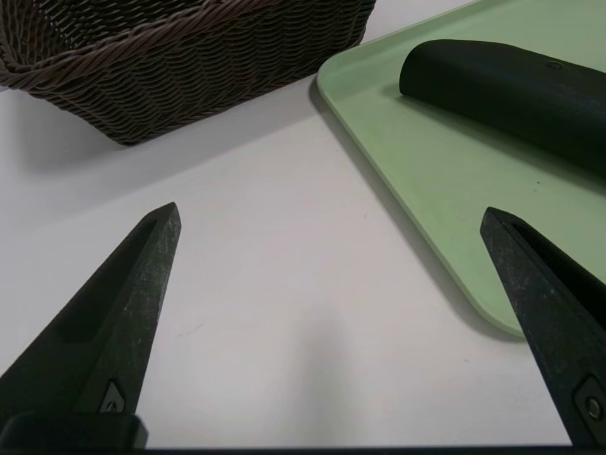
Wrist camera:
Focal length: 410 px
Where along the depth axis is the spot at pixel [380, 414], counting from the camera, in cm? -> It's 20.2 cm away.
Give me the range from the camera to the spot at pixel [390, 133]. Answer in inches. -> Depth: 11.9 in.
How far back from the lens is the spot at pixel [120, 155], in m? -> Maybe 0.337 m.
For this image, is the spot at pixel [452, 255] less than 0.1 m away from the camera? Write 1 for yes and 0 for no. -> 0
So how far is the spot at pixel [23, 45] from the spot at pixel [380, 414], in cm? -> The distance is about 33.8 cm.
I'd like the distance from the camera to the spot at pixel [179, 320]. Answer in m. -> The camera is 0.246 m from the spot at pixel [179, 320].
